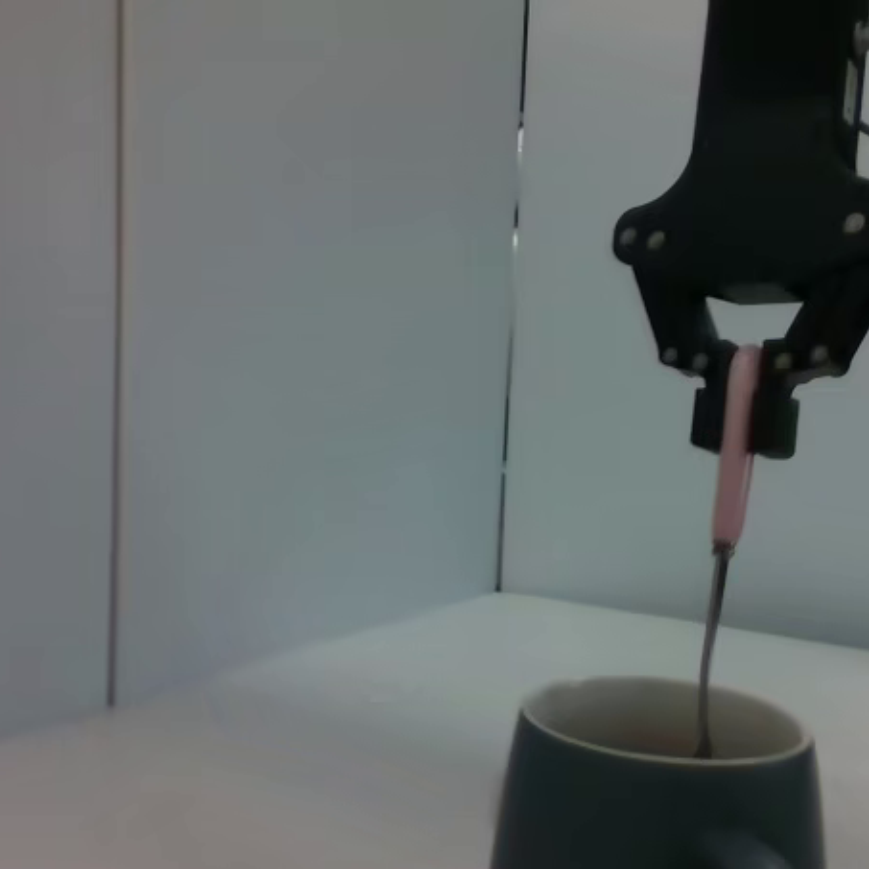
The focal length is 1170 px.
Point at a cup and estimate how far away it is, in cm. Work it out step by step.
Location: (657, 818)
Edge pixels: (501, 798), (818, 798)
Apparent size = 818 - 501 = 317 px
Physical size ≈ 8.3 cm
Depth = focal length · physical size / apparent size = 1170 · 8.3 / 317 = 30.6 cm
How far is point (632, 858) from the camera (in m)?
0.28
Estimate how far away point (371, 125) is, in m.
0.76
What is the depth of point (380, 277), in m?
0.79
